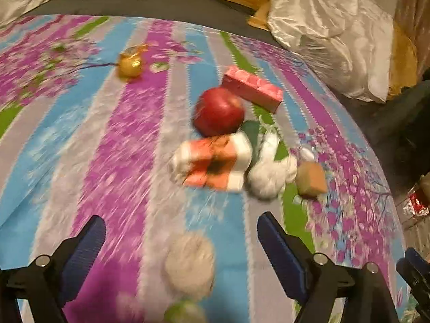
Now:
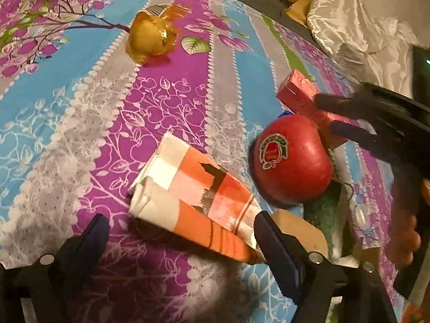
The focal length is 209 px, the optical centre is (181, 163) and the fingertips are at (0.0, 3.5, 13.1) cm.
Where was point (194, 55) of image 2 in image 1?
[158, 73]
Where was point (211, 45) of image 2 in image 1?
[170, 64]
